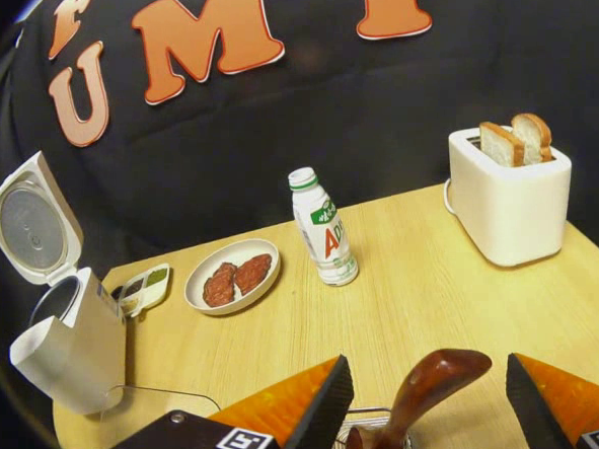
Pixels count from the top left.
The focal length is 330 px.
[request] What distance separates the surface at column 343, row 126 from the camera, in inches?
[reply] 27.8
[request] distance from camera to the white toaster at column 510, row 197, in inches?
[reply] 12.5
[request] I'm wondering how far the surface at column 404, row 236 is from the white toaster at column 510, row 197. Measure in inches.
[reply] 9.9
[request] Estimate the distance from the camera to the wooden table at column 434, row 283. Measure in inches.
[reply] 16.6
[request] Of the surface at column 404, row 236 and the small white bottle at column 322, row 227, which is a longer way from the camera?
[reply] surface at column 404, row 236
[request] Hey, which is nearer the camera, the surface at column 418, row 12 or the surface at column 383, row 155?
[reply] surface at column 418, row 12
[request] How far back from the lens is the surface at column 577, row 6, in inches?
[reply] 15.9
